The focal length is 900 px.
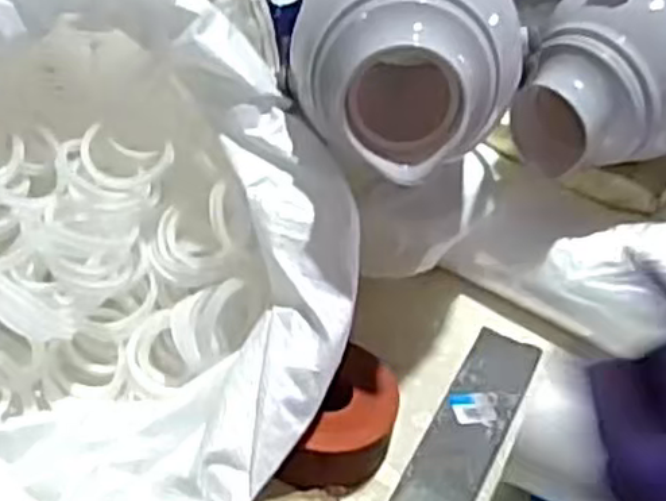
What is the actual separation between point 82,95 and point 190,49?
0.436ft

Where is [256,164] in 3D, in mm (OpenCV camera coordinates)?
(-50, -56, 587)

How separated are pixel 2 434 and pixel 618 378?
1.212 feet

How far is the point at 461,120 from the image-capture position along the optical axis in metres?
0.516

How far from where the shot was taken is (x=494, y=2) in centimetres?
58.2

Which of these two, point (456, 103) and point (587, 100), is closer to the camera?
point (456, 103)

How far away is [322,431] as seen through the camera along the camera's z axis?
57.7cm

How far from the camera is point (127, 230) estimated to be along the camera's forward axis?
0.618 metres

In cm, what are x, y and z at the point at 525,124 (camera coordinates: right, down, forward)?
(14.3, -9.4, 69.9)

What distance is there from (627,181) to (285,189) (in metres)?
0.309

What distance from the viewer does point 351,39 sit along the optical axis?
1.772 feet

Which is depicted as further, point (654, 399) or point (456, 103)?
point (456, 103)

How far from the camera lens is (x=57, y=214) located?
612mm

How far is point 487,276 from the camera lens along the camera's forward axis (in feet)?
2.419

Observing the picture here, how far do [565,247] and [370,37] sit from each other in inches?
10.27

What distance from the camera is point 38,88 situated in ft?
2.226

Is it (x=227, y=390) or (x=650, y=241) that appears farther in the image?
(x=650, y=241)

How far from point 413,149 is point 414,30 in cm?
7.1

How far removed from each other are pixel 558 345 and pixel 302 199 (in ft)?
0.850

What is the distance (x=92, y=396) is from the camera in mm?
631

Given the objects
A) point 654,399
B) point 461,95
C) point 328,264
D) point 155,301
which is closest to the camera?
point 654,399

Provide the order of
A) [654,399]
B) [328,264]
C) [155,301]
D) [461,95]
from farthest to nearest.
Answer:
1. [155,301]
2. [328,264]
3. [461,95]
4. [654,399]

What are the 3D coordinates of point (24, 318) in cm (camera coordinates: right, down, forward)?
(-20.4, 4.4, 58.2)
